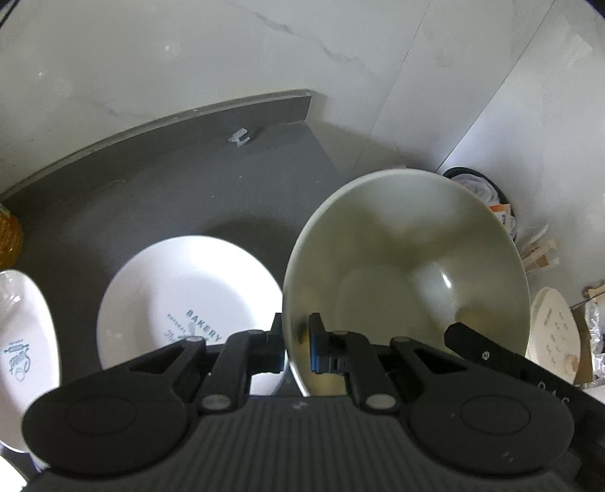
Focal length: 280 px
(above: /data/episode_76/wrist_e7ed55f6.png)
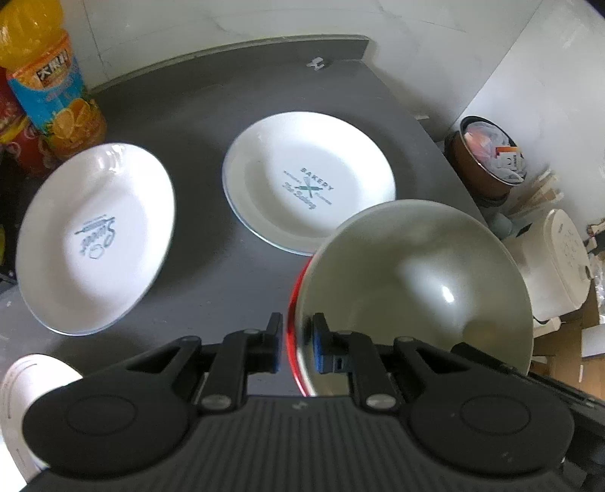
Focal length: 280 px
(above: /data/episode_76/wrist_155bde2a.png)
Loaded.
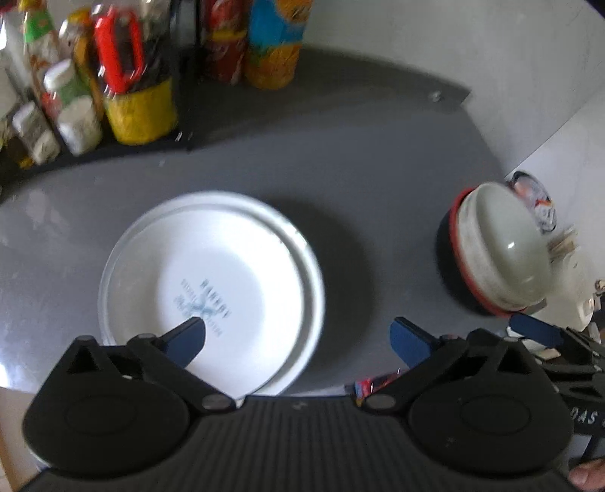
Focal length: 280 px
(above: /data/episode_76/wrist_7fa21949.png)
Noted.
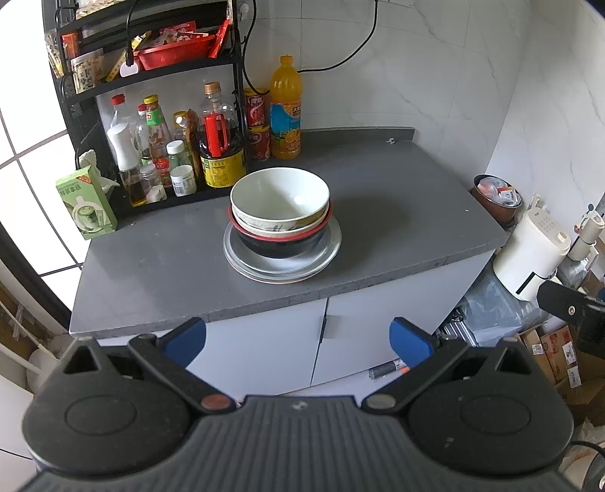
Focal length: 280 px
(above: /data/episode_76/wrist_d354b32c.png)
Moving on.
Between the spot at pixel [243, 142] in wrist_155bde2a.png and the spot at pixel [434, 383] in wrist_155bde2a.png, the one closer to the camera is the spot at pixel [434, 383] in wrist_155bde2a.png.
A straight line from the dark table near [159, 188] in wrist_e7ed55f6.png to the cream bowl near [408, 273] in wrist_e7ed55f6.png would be 28.4 cm long.
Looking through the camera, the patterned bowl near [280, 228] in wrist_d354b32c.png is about 39.2 cm away.
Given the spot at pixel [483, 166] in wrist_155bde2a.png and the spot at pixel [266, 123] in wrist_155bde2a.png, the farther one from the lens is the spot at pixel [483, 166] in wrist_155bde2a.png.
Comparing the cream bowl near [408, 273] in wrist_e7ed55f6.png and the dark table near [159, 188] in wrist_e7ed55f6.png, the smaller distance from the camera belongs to the cream bowl.
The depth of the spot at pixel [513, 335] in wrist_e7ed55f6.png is 13.5 cm.
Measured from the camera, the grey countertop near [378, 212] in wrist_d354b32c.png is 61.3 cm away.
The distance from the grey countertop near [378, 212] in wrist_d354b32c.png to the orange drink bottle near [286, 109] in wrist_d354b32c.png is 34.2 cm.
